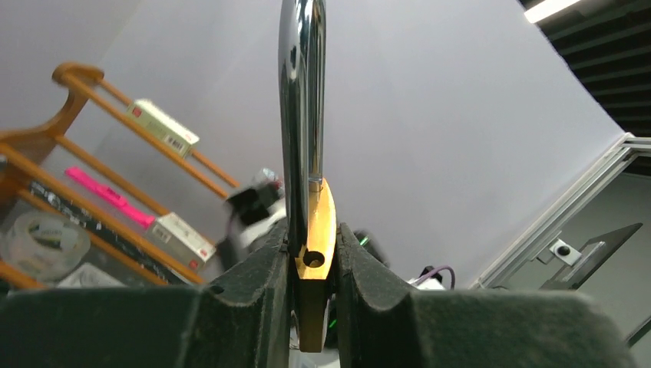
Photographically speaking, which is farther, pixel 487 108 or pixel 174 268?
pixel 487 108

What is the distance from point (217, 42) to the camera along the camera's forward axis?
738mm

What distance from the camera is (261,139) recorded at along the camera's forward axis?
77.9 centimetres

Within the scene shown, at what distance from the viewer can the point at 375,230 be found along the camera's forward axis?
812mm

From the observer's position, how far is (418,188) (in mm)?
787

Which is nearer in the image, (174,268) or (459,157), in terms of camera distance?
(174,268)

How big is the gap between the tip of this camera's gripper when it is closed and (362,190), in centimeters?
64.7

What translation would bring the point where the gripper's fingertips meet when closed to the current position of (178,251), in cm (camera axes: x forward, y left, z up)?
(41.4, 23.8, -9.3)

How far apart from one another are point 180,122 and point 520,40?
780 millimetres

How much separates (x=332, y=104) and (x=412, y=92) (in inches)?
7.02

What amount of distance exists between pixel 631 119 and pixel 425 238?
125.59 inches

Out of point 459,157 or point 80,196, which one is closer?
point 80,196

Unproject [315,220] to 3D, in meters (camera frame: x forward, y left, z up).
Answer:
(0.120, 0.002, -0.012)

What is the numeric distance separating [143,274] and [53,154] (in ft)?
0.93

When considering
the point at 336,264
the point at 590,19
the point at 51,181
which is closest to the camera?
the point at 336,264

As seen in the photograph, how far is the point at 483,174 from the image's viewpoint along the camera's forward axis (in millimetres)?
783

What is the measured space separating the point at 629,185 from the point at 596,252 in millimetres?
3684

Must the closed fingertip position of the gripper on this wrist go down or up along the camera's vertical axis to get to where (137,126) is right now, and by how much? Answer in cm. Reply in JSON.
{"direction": "up", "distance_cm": 11.5}

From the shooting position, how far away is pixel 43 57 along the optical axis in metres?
0.62

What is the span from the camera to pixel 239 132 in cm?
77.6

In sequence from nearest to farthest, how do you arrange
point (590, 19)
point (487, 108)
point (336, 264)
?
point (336, 264), point (487, 108), point (590, 19)

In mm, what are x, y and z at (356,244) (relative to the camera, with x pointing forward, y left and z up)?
(112, -13, -19)

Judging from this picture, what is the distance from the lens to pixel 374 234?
2.673 feet

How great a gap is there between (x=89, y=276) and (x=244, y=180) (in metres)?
0.36

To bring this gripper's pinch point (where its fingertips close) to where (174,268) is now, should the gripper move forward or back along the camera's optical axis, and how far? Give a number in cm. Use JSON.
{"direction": "forward", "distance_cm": 39.5}

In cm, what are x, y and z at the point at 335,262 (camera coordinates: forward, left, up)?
(10.4, -0.5, -2.4)

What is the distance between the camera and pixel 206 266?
58.9 cm
